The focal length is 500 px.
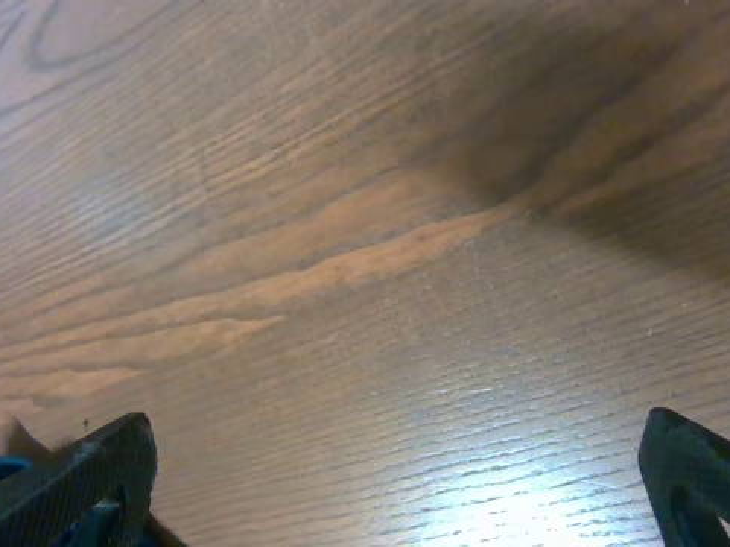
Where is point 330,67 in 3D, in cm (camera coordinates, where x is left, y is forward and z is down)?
(1.7, 25.1, -10.5)

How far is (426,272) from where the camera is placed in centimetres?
22.4

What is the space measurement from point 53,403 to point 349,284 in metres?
0.227

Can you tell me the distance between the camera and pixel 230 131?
0.277 meters

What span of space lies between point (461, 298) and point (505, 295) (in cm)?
1.9

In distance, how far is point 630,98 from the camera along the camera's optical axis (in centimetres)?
19.0

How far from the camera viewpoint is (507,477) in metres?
0.203

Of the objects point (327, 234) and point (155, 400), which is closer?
point (327, 234)

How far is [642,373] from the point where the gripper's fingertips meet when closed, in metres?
0.135

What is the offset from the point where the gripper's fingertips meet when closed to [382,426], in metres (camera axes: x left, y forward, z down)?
(-0.003, 0.134, 0.036)

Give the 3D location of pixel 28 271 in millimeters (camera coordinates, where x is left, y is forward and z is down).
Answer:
(230, 349, -2)

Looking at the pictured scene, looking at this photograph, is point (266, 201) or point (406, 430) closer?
point (406, 430)

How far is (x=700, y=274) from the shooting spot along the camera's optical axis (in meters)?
0.177

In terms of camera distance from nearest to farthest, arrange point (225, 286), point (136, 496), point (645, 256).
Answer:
point (136, 496) < point (645, 256) < point (225, 286)

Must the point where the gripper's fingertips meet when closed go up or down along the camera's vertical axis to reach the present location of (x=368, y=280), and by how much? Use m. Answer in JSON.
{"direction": "up", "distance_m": 0.031}

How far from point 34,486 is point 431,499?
17.9 cm

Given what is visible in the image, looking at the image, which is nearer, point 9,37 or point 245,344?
point 245,344

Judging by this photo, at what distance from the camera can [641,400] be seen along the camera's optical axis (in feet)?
0.601

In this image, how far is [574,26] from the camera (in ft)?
0.658

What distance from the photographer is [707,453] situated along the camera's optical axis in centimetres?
7.2

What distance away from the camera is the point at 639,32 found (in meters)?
0.189

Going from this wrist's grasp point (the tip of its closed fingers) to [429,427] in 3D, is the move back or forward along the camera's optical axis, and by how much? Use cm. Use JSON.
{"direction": "forward", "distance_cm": 12.4}

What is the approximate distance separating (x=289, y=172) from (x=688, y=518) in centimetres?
22.4

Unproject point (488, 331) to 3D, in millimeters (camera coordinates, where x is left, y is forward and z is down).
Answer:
(-54, 210, 25)

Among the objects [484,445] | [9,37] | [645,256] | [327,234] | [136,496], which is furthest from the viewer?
[9,37]

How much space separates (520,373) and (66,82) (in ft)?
1.133

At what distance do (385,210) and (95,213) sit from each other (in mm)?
201
